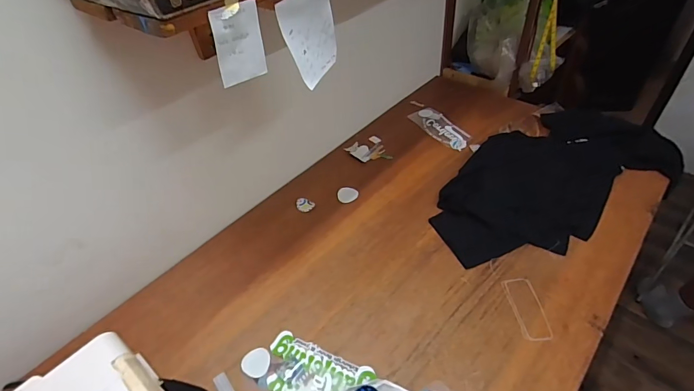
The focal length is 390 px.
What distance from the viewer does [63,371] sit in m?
0.668

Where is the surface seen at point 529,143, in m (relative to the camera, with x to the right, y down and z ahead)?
(0.609, -0.174, 1.297)

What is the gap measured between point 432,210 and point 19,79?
0.962 meters

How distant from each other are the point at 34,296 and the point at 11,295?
0.039m

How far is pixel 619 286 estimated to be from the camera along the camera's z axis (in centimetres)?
90.8

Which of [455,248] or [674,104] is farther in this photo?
[674,104]

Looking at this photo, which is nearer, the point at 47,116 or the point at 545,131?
the point at 47,116

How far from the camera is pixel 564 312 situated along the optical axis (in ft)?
2.832

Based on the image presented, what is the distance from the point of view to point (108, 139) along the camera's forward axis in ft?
2.796

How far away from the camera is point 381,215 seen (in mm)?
1114

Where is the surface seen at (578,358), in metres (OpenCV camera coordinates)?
(0.474, 0.335, 0.799)

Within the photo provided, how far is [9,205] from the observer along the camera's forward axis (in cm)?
74.5

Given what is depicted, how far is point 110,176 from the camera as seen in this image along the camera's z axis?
34.72 inches

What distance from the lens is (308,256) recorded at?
102.8 cm

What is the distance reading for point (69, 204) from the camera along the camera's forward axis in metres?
0.834

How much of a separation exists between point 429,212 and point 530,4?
2.710 ft

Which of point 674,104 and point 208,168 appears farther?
point 674,104

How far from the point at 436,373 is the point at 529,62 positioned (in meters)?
1.165

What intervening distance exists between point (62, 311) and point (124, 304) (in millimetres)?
126

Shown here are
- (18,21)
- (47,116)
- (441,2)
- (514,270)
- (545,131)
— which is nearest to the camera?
(18,21)

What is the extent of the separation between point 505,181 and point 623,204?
1.015 ft

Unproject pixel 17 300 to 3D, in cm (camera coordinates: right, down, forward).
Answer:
(-68.9, 22.0, 81.4)

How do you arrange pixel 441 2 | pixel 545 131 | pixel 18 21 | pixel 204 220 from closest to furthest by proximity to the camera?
pixel 18 21, pixel 204 220, pixel 545 131, pixel 441 2
